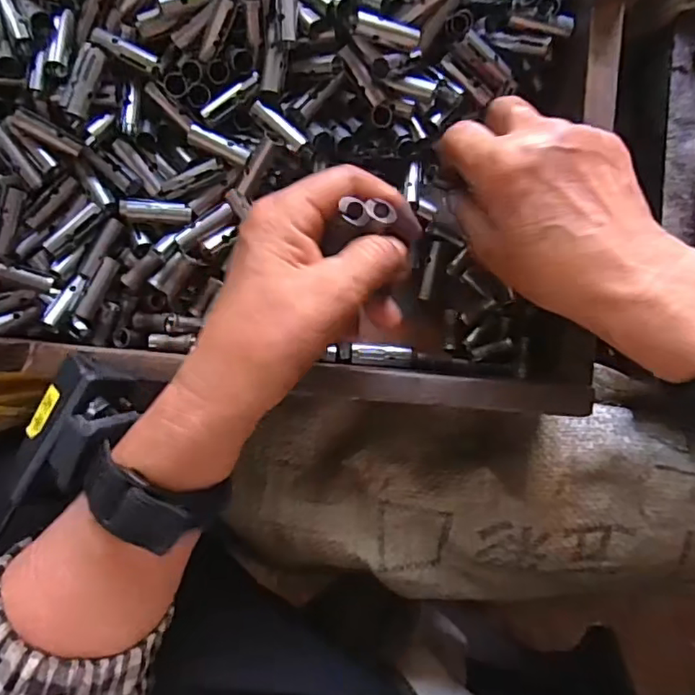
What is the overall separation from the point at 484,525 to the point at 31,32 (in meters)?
0.378

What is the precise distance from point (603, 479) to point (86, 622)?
0.289 metres

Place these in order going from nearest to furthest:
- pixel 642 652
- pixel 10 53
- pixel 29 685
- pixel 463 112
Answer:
1. pixel 29 685
2. pixel 10 53
3. pixel 463 112
4. pixel 642 652

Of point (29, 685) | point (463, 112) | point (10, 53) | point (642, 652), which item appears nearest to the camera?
point (29, 685)

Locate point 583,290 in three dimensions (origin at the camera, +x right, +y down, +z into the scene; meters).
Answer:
(0.104, -0.026, 0.261)

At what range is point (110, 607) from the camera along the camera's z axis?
0.812 ft

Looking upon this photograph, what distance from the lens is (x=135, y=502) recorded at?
233mm

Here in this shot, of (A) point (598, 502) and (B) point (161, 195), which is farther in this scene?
(A) point (598, 502)

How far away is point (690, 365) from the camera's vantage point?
9.78 inches

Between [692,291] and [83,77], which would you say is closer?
[692,291]

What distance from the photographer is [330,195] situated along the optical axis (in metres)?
0.248

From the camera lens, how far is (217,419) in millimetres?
230

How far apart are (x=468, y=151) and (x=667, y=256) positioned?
9.8 cm

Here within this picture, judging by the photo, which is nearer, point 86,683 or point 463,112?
point 86,683

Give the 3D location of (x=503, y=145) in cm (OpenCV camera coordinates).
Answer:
(7.1, -9.2, 26.2)

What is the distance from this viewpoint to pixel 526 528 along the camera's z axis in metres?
0.358

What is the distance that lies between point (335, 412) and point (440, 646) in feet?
0.919

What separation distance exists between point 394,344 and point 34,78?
0.250 meters

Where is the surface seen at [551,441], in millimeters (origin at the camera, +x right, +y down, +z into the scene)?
(125, 57, 366)

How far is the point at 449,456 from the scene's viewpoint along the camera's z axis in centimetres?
36.1

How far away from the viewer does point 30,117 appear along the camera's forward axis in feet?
0.956

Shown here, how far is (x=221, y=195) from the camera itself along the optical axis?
1.058 feet

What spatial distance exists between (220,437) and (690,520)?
28.0 centimetres
